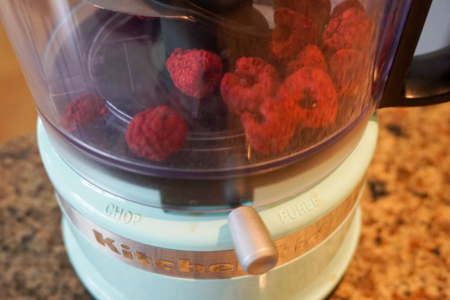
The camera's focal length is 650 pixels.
### Could you tell me the width of the freeze-dried raspberry at 156,133? In millimeters, please.
Approximately 21 mm.

### To grasp the silver knob at 251,241, what opening width is needed? In millimeters, please.
13 mm

### Any idea how far the freeze-dried raspberry at 156,133 is from the silver knob at 251,241? In millimeters, please.
Estimated: 48 mm.

### How much distance separates the camera from the silver knob at 251,241? In millimeters, please.
Maybe 212 mm.

